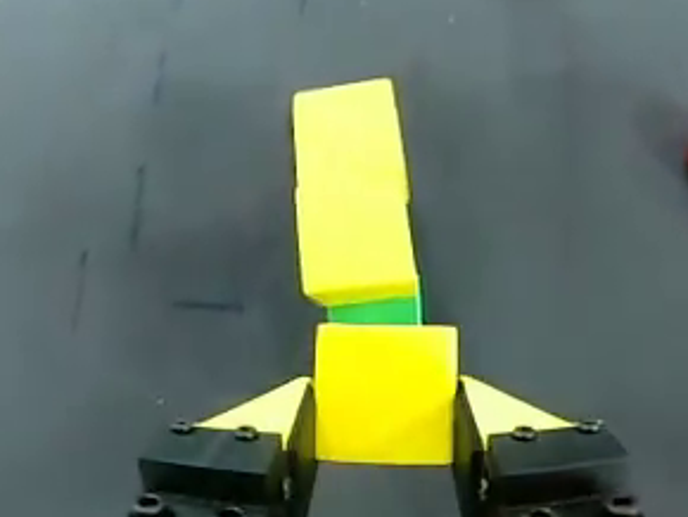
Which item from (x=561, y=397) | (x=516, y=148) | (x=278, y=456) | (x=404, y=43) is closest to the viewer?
(x=278, y=456)

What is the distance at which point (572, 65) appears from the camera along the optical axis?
0.23 metres

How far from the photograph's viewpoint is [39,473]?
22.4 centimetres

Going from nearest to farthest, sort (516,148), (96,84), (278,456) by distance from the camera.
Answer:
(278,456), (516,148), (96,84)

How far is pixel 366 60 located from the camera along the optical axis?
9.68 inches

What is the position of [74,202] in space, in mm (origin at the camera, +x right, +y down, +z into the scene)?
(-154, -27, 254)

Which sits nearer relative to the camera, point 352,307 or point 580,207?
point 352,307

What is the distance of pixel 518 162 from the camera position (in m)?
0.22

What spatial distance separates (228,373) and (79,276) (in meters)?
0.10

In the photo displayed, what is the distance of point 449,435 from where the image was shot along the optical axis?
10.7 centimetres

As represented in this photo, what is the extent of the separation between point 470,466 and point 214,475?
0.160ft

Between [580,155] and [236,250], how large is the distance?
172mm

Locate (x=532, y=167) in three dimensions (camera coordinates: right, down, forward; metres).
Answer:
(0.089, -0.042, 0.221)

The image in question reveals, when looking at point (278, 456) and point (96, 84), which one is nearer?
point (278, 456)

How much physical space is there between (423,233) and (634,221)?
0.10 metres

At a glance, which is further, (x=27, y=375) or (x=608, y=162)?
(x=27, y=375)

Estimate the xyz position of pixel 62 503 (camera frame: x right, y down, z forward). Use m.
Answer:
(-0.154, 0.138, 0.219)

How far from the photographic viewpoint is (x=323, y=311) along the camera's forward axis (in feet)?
0.73

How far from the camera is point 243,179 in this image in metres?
0.24

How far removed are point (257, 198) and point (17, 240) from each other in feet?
0.52

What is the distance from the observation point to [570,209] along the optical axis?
21.5cm

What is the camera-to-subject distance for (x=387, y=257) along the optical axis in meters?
0.13

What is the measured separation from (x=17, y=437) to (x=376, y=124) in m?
0.26
